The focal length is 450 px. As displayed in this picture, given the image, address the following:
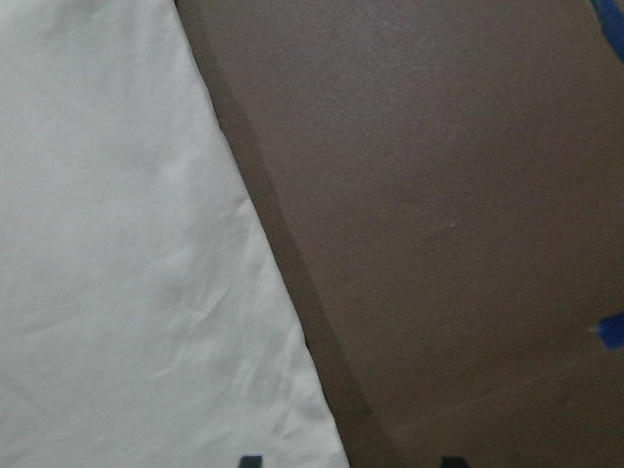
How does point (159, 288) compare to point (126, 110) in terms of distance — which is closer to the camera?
point (159, 288)

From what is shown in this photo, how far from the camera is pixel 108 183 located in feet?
0.684

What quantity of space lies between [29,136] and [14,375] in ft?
0.376

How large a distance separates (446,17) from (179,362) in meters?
0.180

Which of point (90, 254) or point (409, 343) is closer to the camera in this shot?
point (409, 343)

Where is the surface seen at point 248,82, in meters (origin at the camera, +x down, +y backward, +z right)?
(-0.068, -0.203, -0.029)

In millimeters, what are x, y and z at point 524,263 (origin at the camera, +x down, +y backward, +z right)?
(11, -162, 76)

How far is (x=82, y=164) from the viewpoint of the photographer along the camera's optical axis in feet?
0.703

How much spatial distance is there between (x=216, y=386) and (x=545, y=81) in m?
0.174

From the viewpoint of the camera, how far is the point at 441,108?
7.07 inches

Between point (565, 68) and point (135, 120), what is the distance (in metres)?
0.184

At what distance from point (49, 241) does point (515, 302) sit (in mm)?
203

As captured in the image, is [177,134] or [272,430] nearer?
[272,430]

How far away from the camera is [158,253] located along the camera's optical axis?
0.641 feet

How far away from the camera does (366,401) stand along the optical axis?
167mm

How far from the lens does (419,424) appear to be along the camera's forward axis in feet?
0.529

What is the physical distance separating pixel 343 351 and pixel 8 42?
23.6 cm

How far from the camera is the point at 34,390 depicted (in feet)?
0.653

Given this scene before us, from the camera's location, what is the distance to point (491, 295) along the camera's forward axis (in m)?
0.163

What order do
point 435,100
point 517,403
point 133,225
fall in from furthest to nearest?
point 133,225, point 435,100, point 517,403

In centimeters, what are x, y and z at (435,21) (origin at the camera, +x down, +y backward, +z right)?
(-8.8, -18.7, 5.1)

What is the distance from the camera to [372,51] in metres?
0.191

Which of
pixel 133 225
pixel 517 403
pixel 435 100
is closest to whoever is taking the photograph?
pixel 517 403
